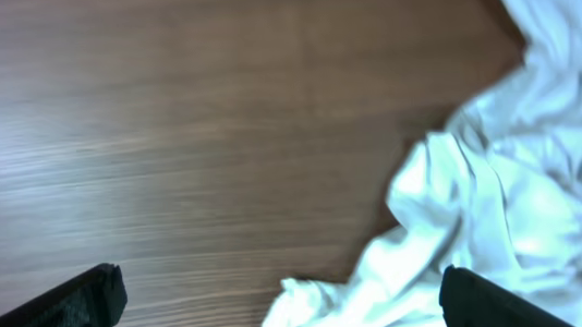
### Estimate how far the spot at pixel (75, 283) lies from the spot at pixel (253, 302) in the physical scene. No need to be exact.
8 inches

### How far is the spot at pixel (410, 203) from where the picture was taken? No need to be exact.
10 inches

### For this image, determine the depth of the spot at pixel (253, 302). No need to be exact.
11 inches

### Estimate the camera's range to the spot at pixel (344, 124). No need to be exact.
11 inches

### Find the distance between the spot at pixel (134, 258) and the spot at pixel (243, 154). No need to be exact.
5 inches

### i need the depth for the spot at pixel (17, 280)
No need to be exact.
11 inches

### Quick sanity check: the spot at pixel (75, 283) more than 7 inches out from the camera? (Y/N)
N

